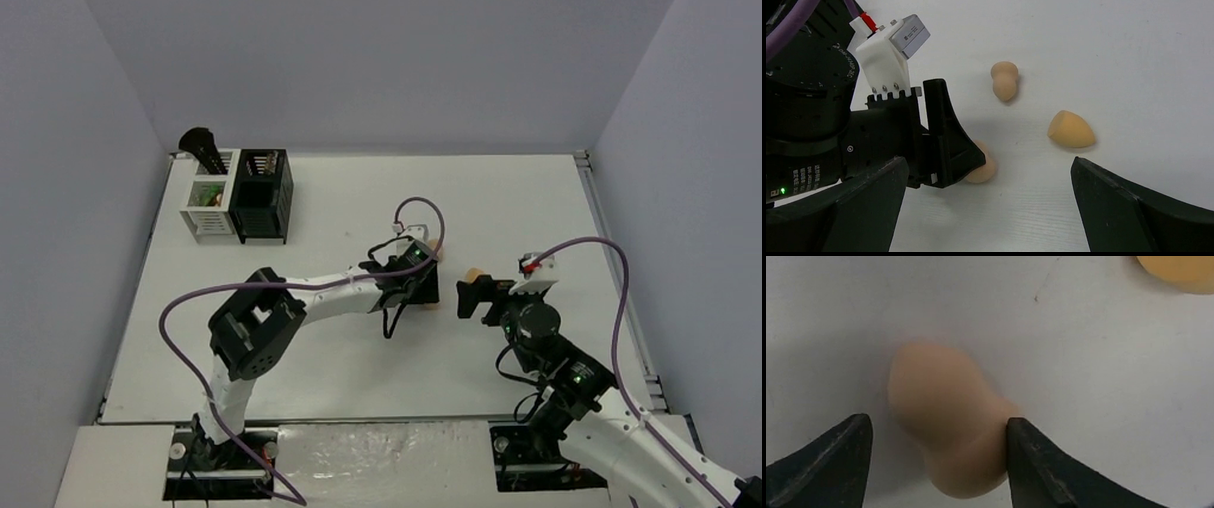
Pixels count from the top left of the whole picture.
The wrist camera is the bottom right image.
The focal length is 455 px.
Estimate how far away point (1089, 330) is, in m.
0.184
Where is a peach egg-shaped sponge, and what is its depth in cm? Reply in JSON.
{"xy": [943, 420], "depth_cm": 14.0}
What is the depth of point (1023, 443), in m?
0.118
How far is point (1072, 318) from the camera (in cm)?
18.1
